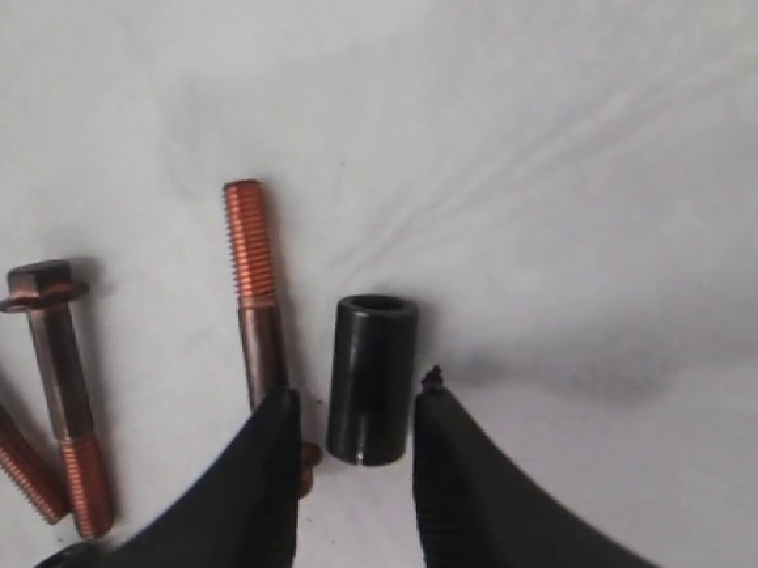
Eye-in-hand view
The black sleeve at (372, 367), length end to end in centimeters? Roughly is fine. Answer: Around 4 centimeters
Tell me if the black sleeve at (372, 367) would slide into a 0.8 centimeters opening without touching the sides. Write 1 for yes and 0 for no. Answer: 0
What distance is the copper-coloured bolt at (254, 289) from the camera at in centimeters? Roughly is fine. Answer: Around 15 centimeters
